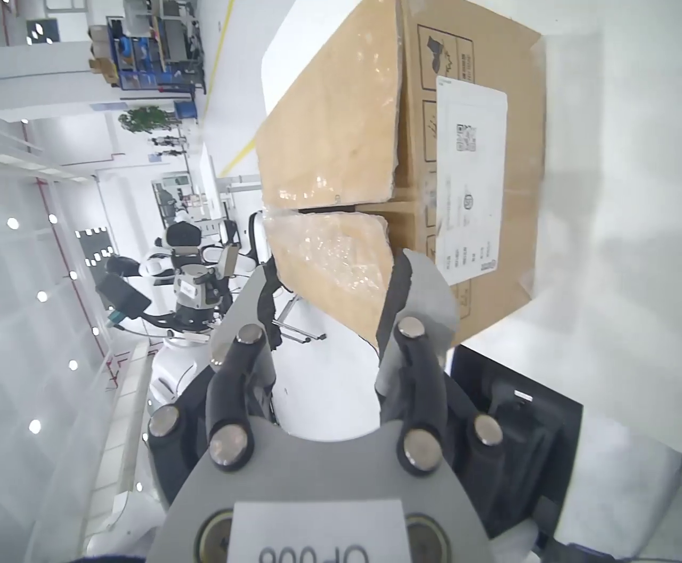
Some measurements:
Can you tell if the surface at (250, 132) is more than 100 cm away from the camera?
Yes
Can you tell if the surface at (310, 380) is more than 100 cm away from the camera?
Yes
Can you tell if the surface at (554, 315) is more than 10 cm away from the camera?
Yes
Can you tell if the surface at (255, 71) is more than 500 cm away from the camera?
No
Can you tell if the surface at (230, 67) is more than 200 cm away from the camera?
Yes
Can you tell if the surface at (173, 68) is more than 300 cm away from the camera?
Yes
